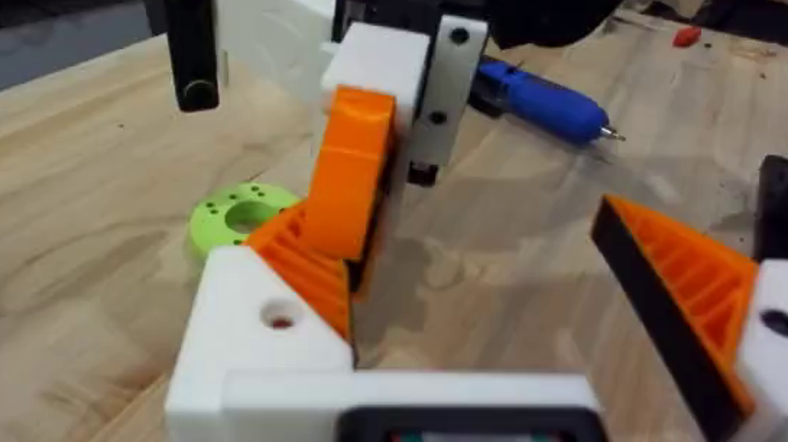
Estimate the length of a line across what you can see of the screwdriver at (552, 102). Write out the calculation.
Real span ≈ 4.5 cm
Opposite edges: (542, 127), (559, 86)
Span in the image = √((559 - 542)² + (127 - 86)²) = 44 px
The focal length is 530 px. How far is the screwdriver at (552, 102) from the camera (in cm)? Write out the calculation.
Depth = focal length · real span / span in the image = 530 · 4.5 / 44 = 54.2 cm
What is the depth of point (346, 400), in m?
0.115
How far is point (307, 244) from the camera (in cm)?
14.2
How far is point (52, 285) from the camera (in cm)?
36.1
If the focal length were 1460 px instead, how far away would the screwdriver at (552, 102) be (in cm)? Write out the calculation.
Depth = focal length · real span / span in the image = 1460 · 4.5 / 44 = 149.3 cm
